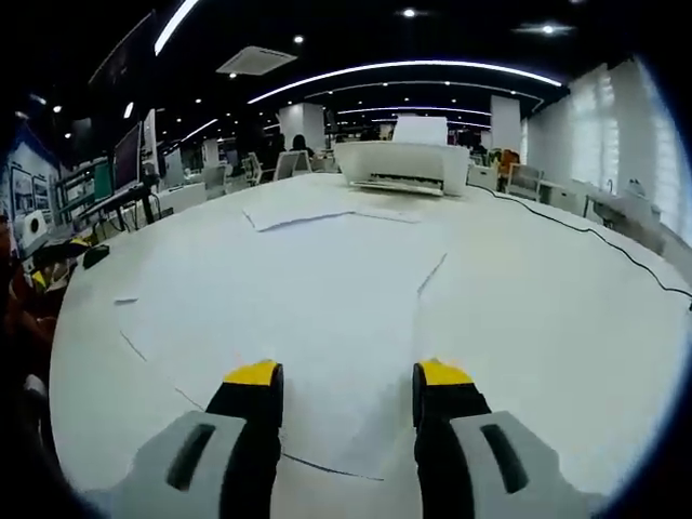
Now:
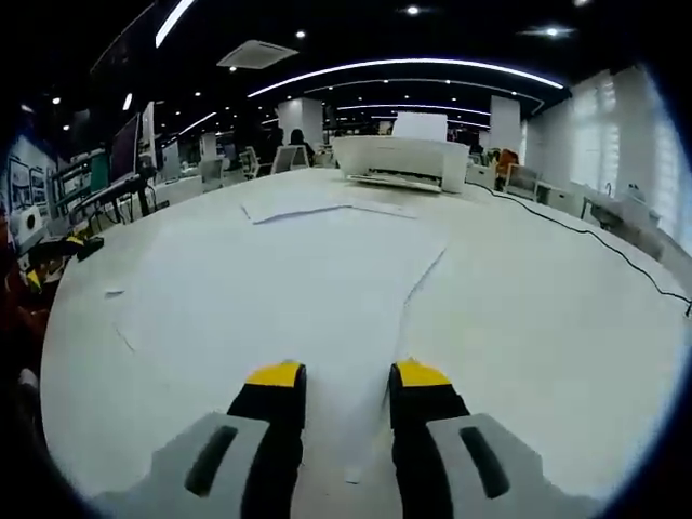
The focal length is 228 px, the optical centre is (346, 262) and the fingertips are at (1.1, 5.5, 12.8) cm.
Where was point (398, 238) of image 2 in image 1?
[401, 243]
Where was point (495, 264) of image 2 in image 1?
[497, 266]
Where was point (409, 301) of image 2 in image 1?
[418, 304]
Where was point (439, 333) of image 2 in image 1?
[446, 334]
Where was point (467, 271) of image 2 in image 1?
[470, 274]
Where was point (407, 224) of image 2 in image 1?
[409, 228]
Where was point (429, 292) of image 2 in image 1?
[434, 295]
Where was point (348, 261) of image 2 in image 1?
[354, 267]
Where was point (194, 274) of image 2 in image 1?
[202, 282]
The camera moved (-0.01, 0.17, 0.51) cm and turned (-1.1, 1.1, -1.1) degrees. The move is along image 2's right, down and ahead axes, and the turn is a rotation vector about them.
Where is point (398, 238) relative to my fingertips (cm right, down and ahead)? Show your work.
In image 1: (401, 243)
Lens distortion: small
Without the rotation = (401, 243) rotated by (1.1, -1.1, 1.1) degrees = (397, 240)
Parallax in y = 240 - 238 = 2 px, too small to triangulate
Depth by eye ~ 28.5 cm
Right of the camera = (x - centre x) * depth / focal length = (398 - 346) * 28.5 / 228 = 6.5 cm
Down from the camera = (y - centre y) * depth / focal length = (238 - 262) * 28.5 / 228 = -3.0 cm
Offset = (right, down, depth) - fingertips = (6.5, -3.0, 28.5) - (1.1, 5.5, 12.8) = (5.4, -8.5, 15.7) cm
Between the fingers? no
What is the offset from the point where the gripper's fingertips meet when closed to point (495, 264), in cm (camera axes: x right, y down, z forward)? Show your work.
In image 1: (497, 266)
Lens distortion: too large to triangulate
Depth by eye ~ 22.5 cm
Right of the camera ~ 17.4 cm
Down from the camera ~ 0.2 cm
Offset = (right, down, depth) - fingertips = (17.4, 0.2, 22.5) - (1.1, 5.5, 12.8) = (16.3, -5.3, 9.7) cm
Between the fingers? no
